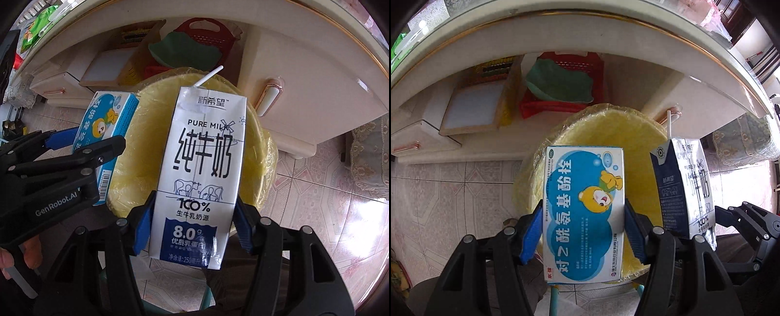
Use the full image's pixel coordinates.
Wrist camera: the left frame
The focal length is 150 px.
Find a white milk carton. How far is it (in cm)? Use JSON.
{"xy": [201, 170], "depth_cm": 9.4}
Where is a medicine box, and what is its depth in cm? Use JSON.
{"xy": [110, 121], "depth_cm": 12.0}
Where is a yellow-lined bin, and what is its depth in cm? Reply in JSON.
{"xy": [136, 170], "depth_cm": 28.7}
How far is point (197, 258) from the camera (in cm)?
8.1
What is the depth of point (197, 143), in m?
0.10
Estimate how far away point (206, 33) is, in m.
0.35
